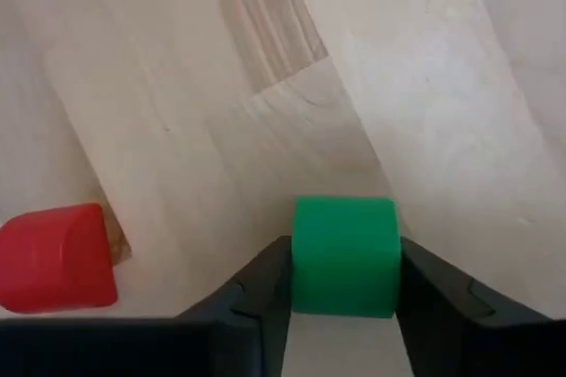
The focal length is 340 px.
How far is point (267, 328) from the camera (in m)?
0.067
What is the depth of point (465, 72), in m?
0.096
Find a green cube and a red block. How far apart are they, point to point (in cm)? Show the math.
Green cube: at (346, 257), depth: about 8.7 cm
Red block: at (49, 260), depth: about 9.9 cm
Difference across the image: about 8.6 cm
Depth difference = 9.9 - 8.7 = 1.2 cm
Straight-line distance = sqrt(difference across the image^2 + depth difference^2) = sqrt(8.6^2 + 1.2^2) = 8.7 cm
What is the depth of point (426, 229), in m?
0.102
